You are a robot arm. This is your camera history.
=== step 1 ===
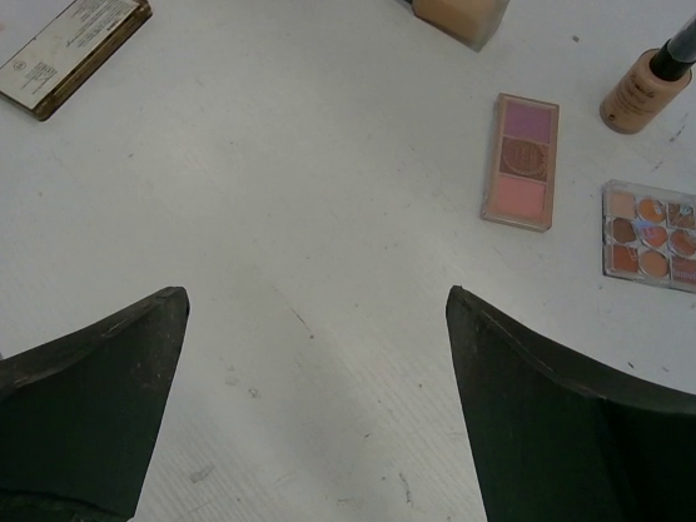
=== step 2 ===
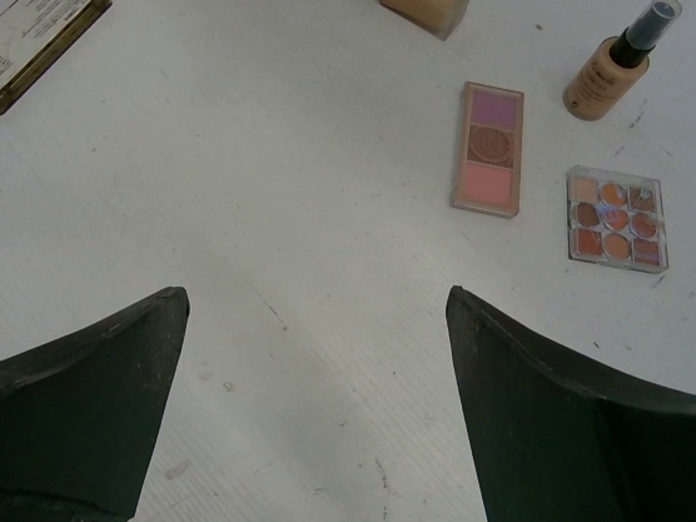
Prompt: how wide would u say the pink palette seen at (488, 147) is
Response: Roughly 4.3 cm.

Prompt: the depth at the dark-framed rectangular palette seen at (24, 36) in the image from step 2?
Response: The dark-framed rectangular palette seen at (24, 36) in the image from step 2 sits about 35.9 cm away.

